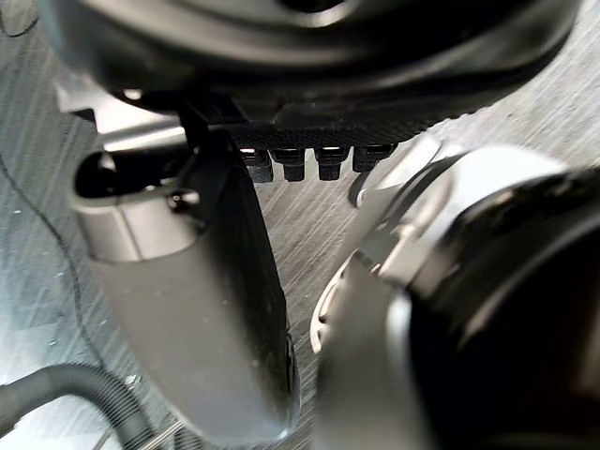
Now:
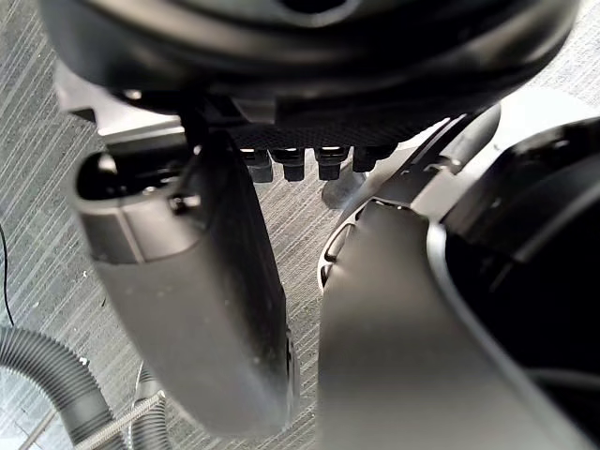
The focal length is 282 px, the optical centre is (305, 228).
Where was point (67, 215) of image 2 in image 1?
hidden
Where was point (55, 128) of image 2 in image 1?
hidden
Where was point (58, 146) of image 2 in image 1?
hidden
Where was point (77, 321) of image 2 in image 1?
hidden
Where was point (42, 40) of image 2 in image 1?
hidden
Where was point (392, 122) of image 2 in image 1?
on the gripper
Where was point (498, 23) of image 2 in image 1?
on the gripper
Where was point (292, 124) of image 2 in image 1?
on the gripper
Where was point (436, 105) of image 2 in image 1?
on the gripper
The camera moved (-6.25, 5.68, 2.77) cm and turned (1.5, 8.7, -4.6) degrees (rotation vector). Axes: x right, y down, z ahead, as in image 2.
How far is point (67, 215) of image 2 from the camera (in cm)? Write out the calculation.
Same point in image 1: hidden, so can't triangulate
Estimated depth ~ 67.9 cm
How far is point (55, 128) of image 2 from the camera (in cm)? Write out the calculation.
Same point in image 1: hidden, so can't triangulate
Estimated depth ~ 64.3 cm
